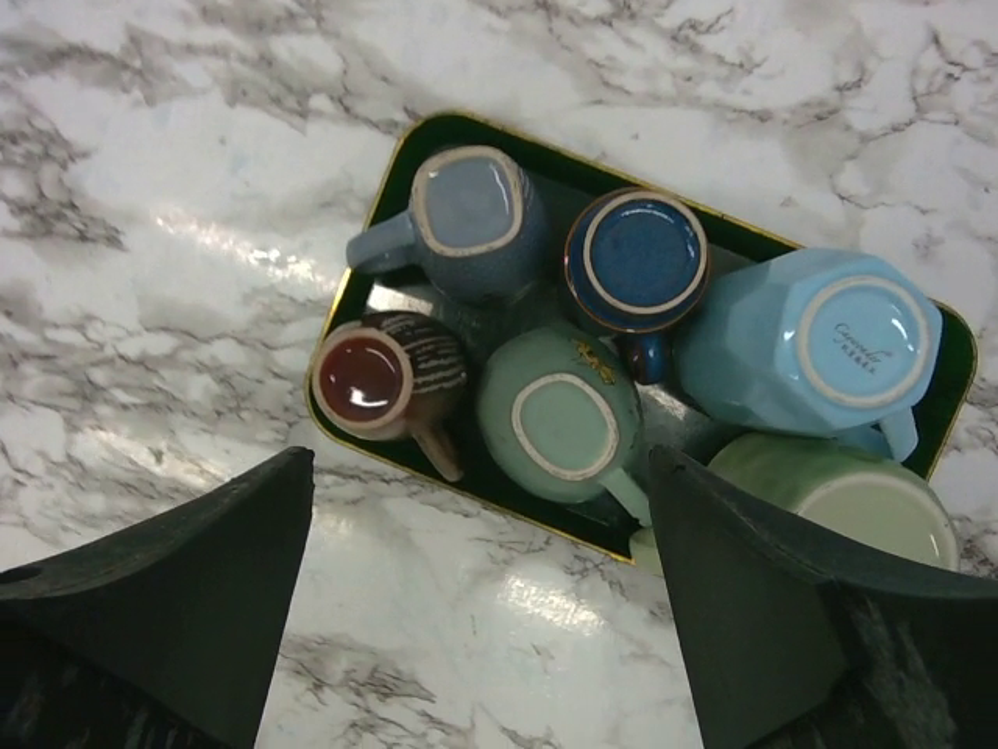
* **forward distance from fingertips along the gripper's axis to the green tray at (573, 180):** 21 centimetres
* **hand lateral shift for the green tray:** right 4 centimetres
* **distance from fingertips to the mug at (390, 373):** 11 centimetres
